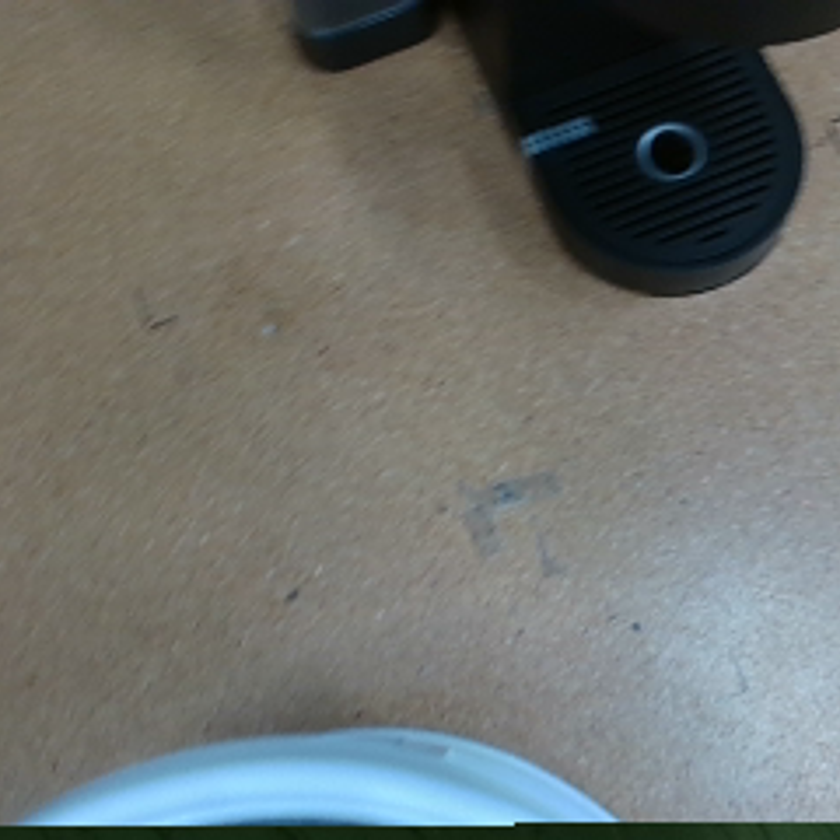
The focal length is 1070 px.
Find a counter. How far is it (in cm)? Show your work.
Pixel: (292, 421)
Endpoints: (430, 40), (430, 726)
Apparent span = 726 - 40 = 686 px
Real span ≈ 33.1 cm
Distance = focal length × real span / apparent span = 1070 × 33.1 / 686 = 51.6 cm
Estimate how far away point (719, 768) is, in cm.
44.5
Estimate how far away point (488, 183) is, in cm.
51.9
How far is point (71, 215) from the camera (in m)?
0.529
